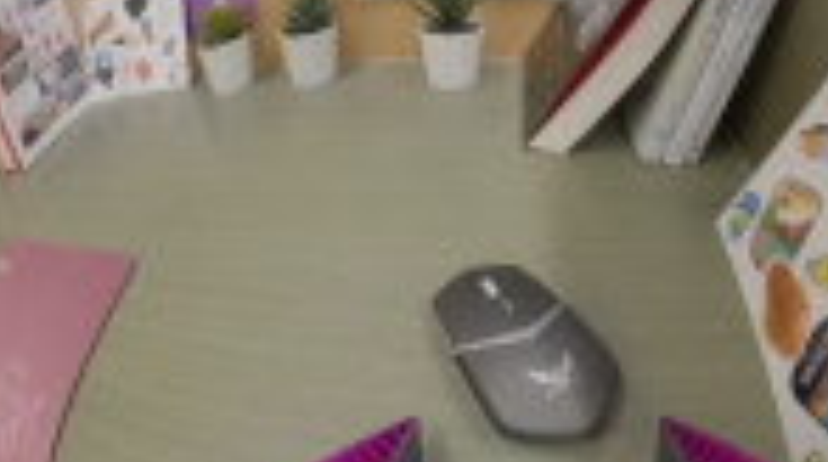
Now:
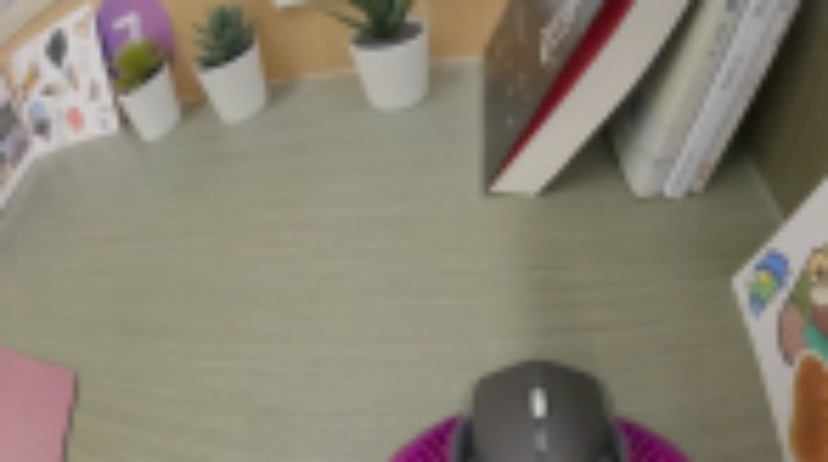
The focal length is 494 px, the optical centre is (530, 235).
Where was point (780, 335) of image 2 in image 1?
[752, 251]
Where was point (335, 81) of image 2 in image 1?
[397, 65]
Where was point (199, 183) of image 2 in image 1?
[275, 126]
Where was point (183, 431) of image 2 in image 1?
[246, 295]
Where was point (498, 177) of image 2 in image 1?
[534, 136]
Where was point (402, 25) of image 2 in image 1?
[464, 22]
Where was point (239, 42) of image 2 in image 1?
[322, 18]
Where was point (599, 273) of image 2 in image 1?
[612, 206]
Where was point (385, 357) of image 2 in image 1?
[439, 247]
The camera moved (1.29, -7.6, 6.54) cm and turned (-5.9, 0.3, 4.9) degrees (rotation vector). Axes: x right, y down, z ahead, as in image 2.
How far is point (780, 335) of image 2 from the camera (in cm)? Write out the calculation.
In image 1: (752, 251)
Lens distortion: too large to triangulate
Depth ≈ 20.7 cm
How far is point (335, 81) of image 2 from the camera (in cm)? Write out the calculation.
In image 1: (397, 65)
Lens distortion: too large to triangulate
Depth ≈ 39.2 cm
